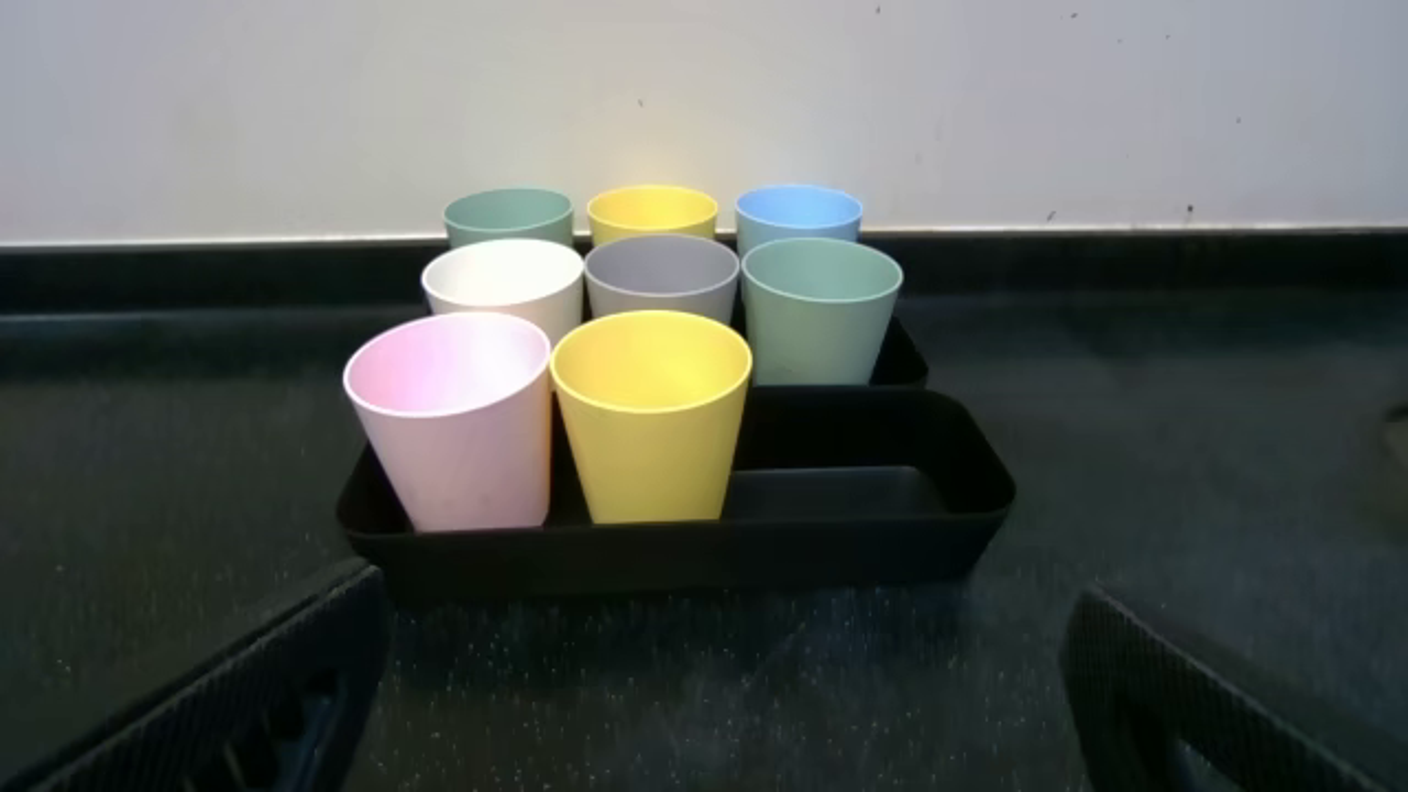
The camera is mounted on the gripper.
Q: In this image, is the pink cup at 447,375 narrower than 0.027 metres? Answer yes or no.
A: No.
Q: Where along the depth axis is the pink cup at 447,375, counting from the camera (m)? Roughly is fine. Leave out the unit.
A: 0.29
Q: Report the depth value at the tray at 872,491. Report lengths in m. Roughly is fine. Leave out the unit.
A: 0.33
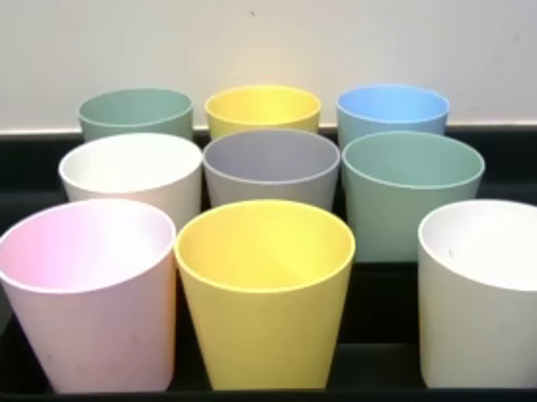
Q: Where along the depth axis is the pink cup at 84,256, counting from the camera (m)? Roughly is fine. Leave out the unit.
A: 0.29
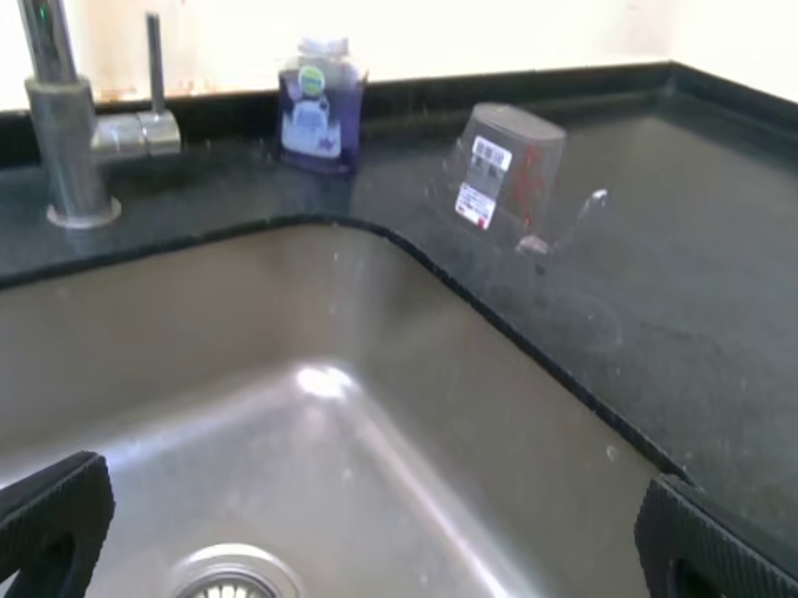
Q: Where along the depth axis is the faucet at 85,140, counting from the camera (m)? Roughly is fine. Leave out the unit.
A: 0.36
